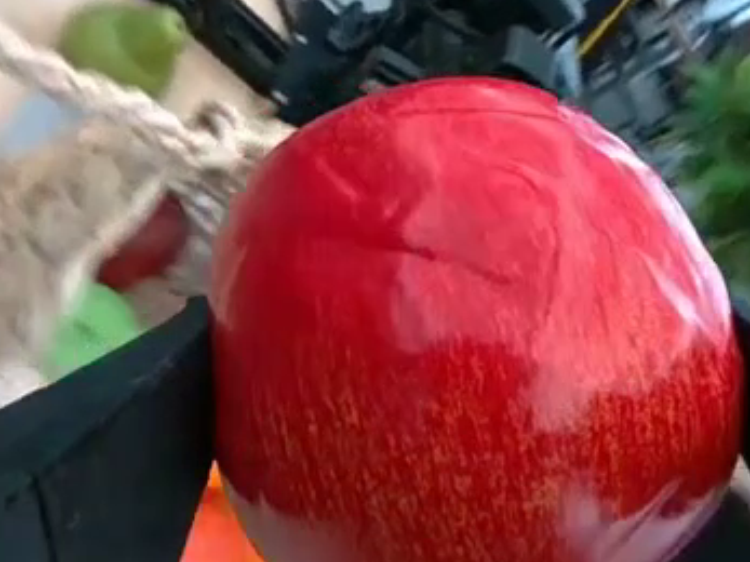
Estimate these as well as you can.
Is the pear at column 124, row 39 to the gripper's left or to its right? left
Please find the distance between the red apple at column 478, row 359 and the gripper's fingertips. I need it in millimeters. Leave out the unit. 30
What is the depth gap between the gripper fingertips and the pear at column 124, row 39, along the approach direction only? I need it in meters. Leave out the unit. 0.38
